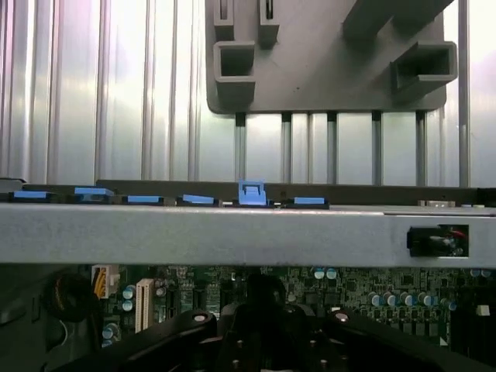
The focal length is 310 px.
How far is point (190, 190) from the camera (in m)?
0.247
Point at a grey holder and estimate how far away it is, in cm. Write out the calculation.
Position in the image: (295, 56)
Edges: (206, 56), (456, 56)
Span in pixels = 456 - 206 = 250 px
True span ~ 19.6 cm
Depth = focal length * true span / span in pixels = 310 * 19.6 / 250 = 24.3 cm
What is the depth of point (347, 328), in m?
0.095
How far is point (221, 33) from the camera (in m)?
0.249
